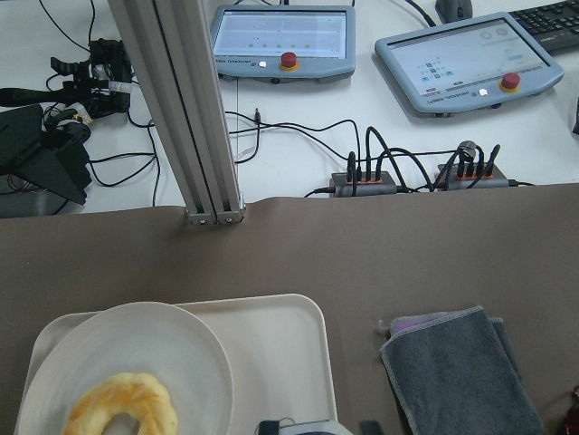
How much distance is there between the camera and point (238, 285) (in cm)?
48.1

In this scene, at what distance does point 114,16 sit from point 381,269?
0.363 meters

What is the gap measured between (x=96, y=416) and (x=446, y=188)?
516 millimetres

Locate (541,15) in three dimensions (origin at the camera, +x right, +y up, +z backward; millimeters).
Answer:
(529, 429, -879)

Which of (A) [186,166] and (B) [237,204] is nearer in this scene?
(A) [186,166]

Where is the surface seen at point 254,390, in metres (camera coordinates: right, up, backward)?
(-0.035, -0.170, -0.421)

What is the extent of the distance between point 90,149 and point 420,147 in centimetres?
57.2

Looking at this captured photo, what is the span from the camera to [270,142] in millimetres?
734

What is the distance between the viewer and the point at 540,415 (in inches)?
15.98

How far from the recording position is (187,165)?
0.437 metres

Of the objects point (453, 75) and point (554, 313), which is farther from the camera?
point (453, 75)

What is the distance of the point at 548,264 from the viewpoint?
1.612 ft

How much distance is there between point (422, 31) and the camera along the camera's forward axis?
2.774 feet

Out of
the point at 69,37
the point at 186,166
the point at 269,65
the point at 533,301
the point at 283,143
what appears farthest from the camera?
the point at 69,37

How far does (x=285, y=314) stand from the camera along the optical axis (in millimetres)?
462

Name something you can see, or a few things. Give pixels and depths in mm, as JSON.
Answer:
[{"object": "tray", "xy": [285, 341], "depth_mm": 446}]

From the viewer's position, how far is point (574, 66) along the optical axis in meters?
0.826

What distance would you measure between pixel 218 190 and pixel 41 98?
491mm
